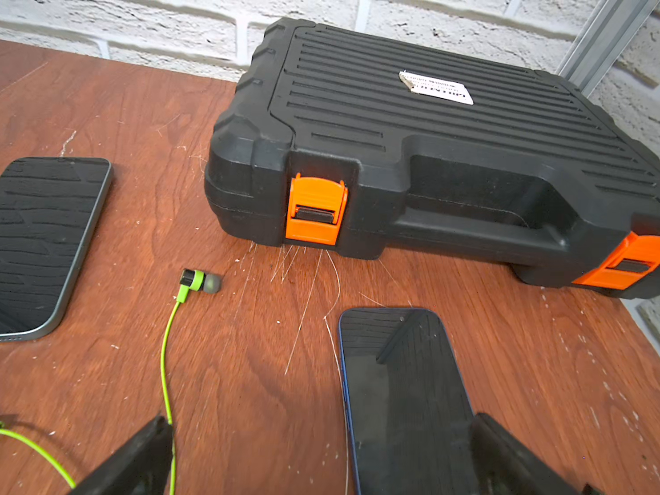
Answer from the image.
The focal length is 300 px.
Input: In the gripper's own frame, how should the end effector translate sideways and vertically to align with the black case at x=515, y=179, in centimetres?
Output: 13.1 cm right, 4.4 cm up
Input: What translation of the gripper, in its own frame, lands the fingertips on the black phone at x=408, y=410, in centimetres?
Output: 4.6 cm right, 5.1 cm down, 4.9 cm forward
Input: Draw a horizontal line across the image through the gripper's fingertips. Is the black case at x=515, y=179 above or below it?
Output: above
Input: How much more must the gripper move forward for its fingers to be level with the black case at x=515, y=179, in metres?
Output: 0.145 m
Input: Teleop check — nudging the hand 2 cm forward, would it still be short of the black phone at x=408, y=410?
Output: yep
